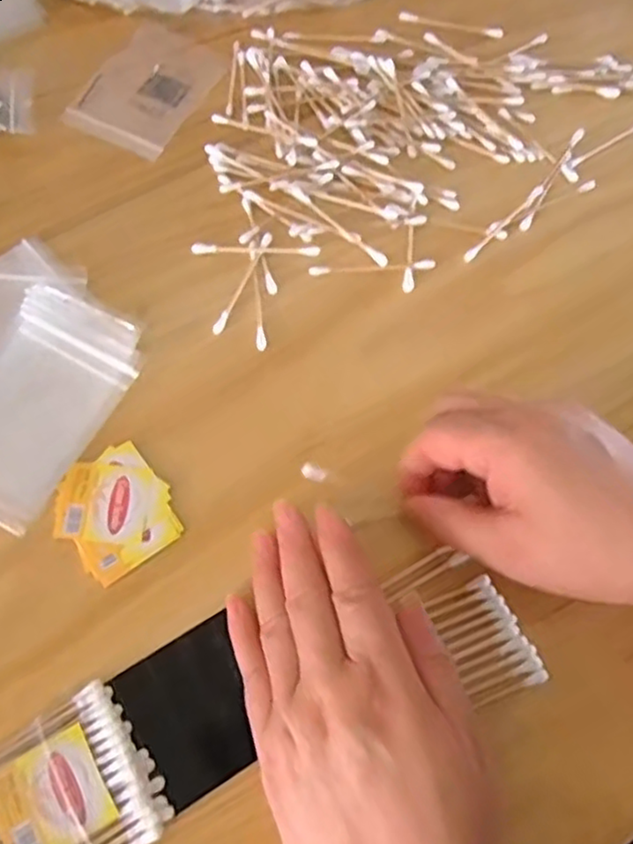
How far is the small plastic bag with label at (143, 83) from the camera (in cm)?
45.7
